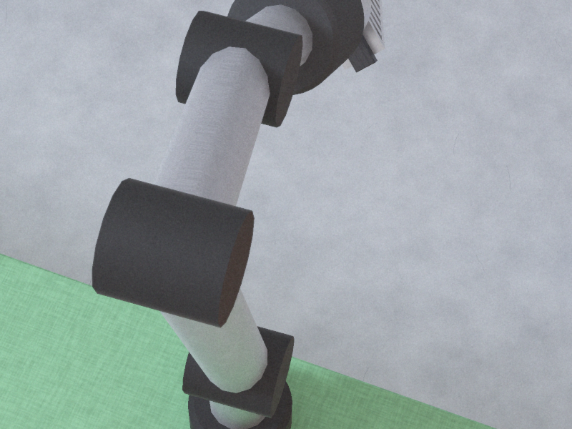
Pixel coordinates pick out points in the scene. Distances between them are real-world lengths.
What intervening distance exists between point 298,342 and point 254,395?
2.869ft

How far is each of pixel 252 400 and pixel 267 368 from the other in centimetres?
2.3

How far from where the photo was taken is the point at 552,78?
1.998 meters

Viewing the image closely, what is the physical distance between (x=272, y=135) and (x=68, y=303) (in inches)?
35.13

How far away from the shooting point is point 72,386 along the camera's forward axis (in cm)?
105.2

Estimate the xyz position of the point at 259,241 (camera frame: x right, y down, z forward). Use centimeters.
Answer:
(-3.2, 3.2, 187.4)

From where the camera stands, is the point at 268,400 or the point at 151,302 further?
the point at 268,400

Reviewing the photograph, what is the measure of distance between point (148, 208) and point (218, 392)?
1.019 ft

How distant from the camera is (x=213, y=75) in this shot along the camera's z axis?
0.790m

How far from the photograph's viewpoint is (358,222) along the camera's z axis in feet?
6.196

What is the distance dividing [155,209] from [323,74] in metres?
0.278

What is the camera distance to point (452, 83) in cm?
199.3

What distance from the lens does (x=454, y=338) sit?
71.38 inches

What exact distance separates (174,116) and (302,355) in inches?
14.52

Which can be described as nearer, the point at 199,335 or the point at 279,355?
the point at 199,335

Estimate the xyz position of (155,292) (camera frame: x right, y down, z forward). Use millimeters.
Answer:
(-55, 33, 652)

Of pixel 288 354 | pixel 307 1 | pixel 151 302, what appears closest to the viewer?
pixel 151 302

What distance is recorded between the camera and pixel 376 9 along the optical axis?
3.395 ft

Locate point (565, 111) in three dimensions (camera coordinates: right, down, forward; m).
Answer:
(0.356, -0.131, 1.973)

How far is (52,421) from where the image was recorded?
1.039 m

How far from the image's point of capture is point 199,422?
39.47 inches

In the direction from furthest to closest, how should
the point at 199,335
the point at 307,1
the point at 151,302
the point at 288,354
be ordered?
the point at 288,354 → the point at 307,1 → the point at 199,335 → the point at 151,302

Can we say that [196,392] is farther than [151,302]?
Yes
